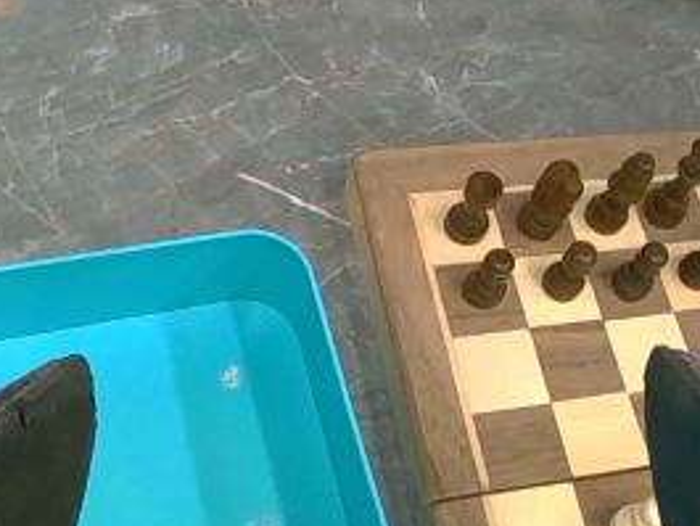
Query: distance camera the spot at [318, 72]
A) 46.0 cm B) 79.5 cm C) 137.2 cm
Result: A
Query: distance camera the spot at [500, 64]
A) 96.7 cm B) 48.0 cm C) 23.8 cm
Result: B
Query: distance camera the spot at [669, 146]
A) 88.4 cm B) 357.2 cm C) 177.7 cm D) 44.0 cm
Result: D
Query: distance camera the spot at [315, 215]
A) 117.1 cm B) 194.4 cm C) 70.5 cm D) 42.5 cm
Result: D
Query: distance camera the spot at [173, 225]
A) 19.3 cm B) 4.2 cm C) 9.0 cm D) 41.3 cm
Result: D
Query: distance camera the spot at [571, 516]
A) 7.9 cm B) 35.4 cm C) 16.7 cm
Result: B
